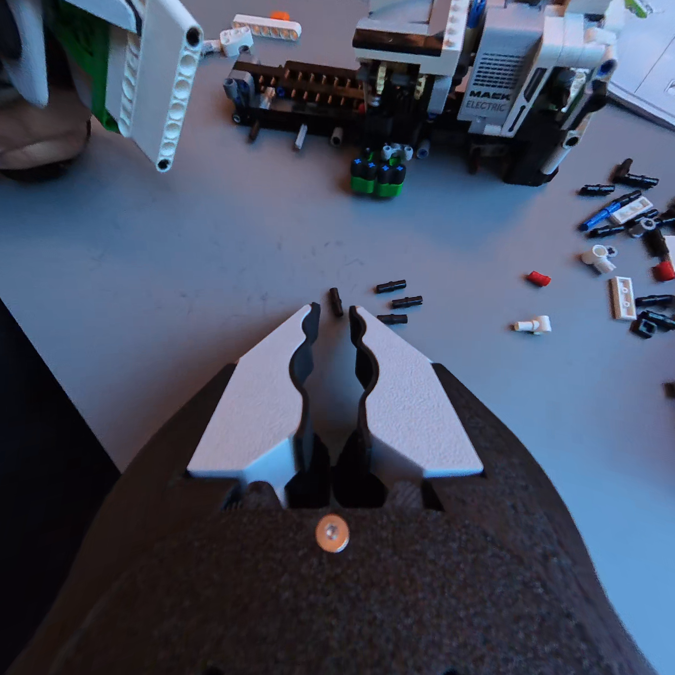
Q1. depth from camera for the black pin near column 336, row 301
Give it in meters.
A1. Roughly 0.155 meters.

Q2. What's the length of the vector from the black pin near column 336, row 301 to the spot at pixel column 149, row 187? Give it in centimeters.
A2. Roughly 15.2 centimeters in a straight line.

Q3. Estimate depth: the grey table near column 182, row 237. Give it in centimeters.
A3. About 17.7 centimeters.

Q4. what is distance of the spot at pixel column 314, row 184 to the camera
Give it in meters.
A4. Estimated at 0.184 meters.

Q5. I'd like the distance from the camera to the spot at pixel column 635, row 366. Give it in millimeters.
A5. 144 millimeters, roughly.

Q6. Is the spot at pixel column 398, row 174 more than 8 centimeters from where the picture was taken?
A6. Yes

